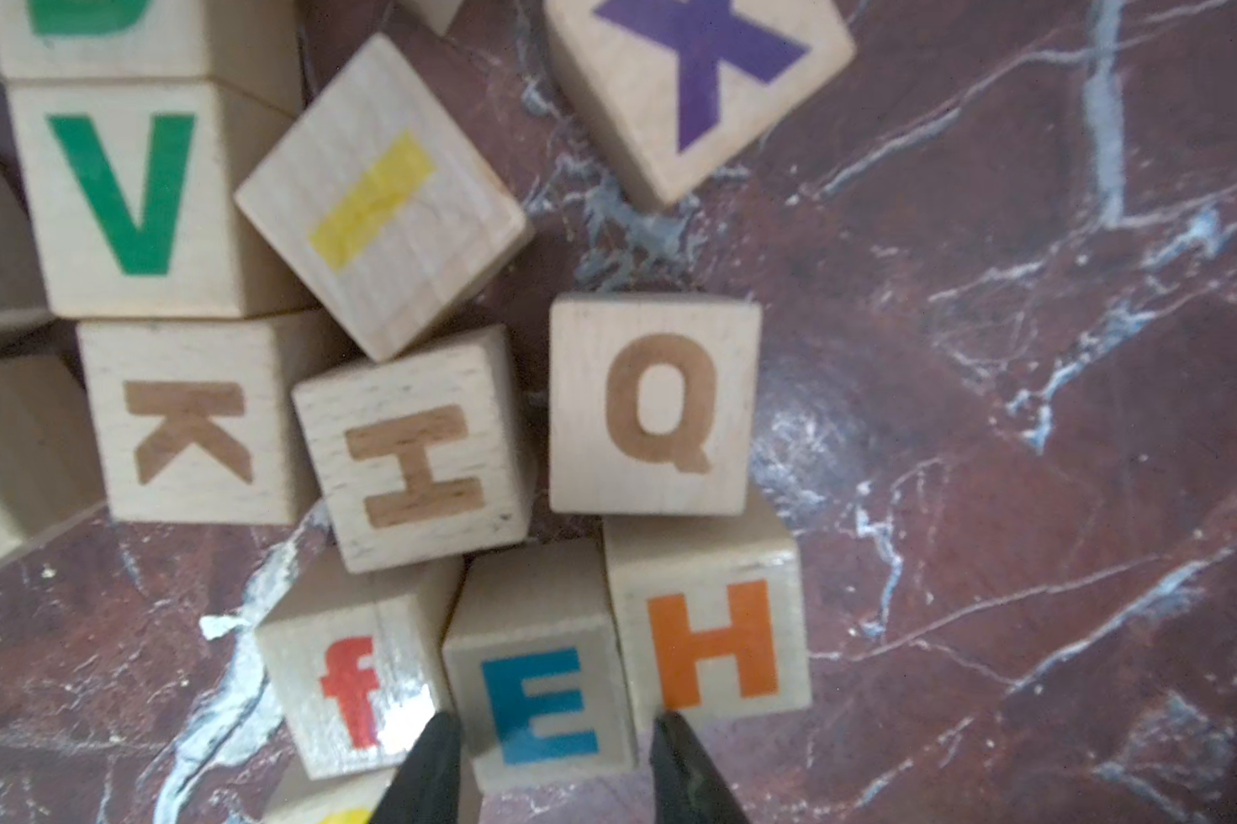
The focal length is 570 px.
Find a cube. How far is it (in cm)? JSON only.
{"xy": [378, 202], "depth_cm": 7.8}
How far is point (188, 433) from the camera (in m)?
0.09
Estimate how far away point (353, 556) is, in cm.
9.1
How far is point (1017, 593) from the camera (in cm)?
12.0
